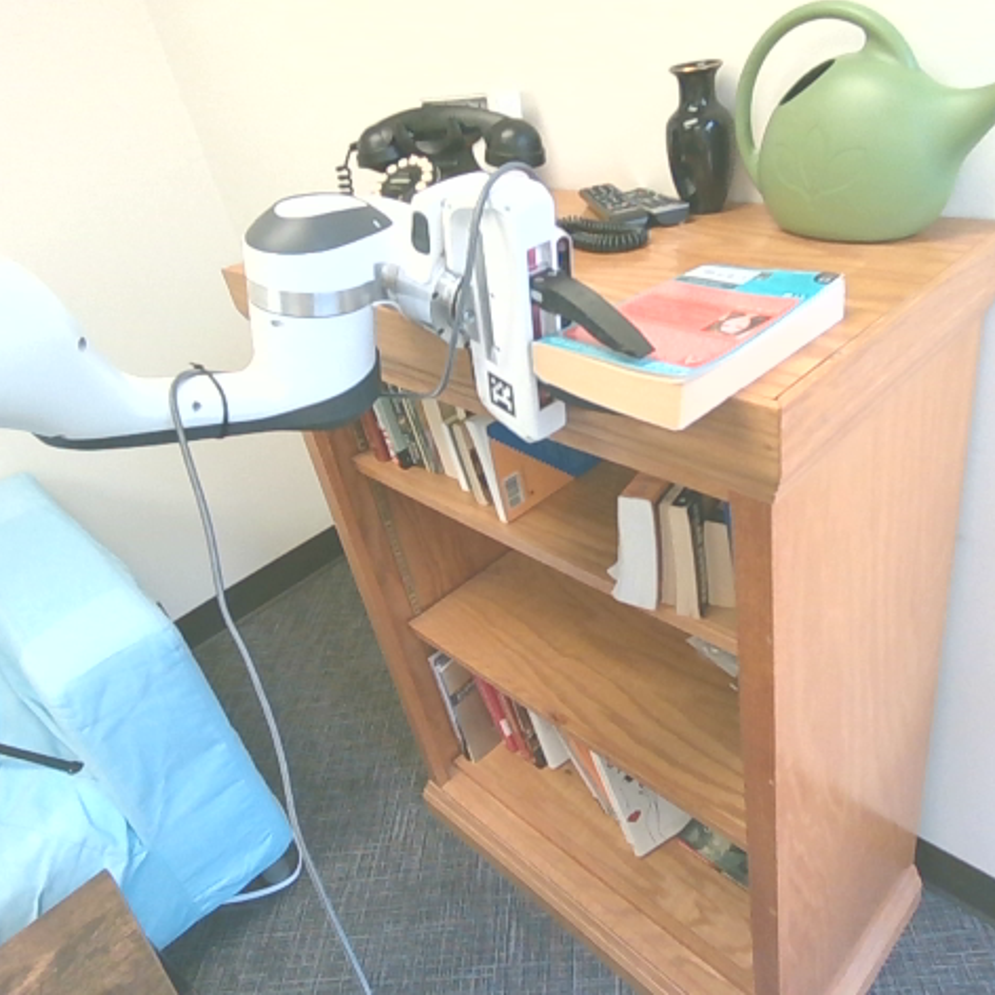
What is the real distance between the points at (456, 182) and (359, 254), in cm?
9.2
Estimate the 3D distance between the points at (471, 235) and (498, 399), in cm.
13.7
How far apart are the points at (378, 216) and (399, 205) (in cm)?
5.1
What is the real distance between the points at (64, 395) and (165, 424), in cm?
7.5
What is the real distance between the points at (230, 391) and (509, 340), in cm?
21.7
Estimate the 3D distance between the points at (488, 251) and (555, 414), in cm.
14.1
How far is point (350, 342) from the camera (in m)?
0.639
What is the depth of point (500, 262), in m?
0.564
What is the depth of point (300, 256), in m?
0.589
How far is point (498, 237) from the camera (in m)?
0.551
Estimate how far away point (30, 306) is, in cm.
49.5
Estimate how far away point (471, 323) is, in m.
0.626
